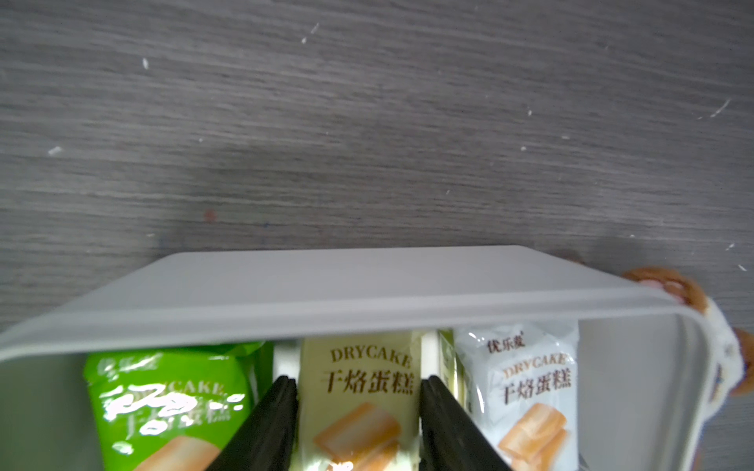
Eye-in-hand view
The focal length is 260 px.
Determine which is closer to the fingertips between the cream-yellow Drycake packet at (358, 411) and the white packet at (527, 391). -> cream-yellow Drycake packet
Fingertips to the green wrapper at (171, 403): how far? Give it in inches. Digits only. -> 2.4
